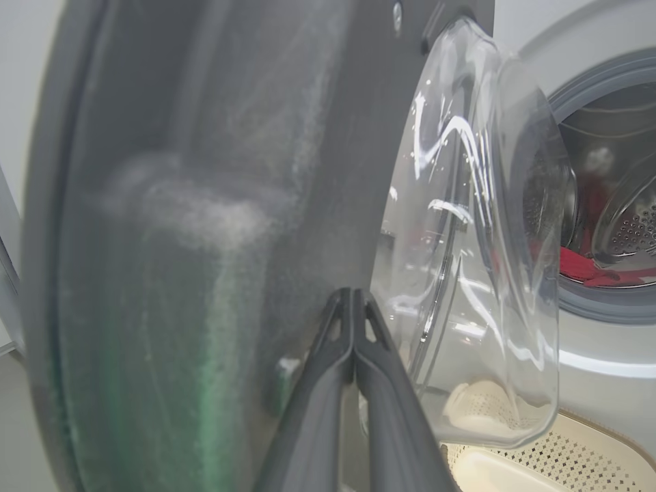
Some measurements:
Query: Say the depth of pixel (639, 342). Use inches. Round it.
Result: That's 16 inches.
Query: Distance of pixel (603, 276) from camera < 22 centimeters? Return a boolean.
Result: false
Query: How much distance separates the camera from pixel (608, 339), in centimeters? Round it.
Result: It's roughly 42 centimeters from the lens.
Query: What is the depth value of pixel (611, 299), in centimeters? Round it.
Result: Roughly 42 centimeters.
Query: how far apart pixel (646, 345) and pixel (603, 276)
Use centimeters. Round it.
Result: I get 10 centimeters.
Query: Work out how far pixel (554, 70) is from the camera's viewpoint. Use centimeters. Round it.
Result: Estimated at 36 centimeters.
